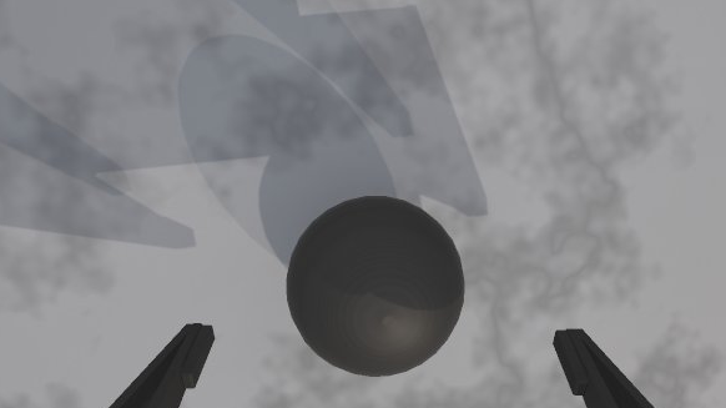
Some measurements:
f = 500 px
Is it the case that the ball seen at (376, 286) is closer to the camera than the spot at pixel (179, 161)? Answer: yes
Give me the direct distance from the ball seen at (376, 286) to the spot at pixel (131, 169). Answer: My estimate is 2.9 inches.
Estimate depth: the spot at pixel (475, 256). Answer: Looks like 5.8 inches.
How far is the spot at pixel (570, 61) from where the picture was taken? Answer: Looks like 5.4 inches.
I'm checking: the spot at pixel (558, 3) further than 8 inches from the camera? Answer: no
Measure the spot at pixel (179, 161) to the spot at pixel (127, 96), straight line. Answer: My estimate is 0.8 inches.
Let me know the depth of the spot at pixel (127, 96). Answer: About 5.1 inches from the camera.
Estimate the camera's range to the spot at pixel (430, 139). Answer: It's roughly 5.5 inches from the lens.
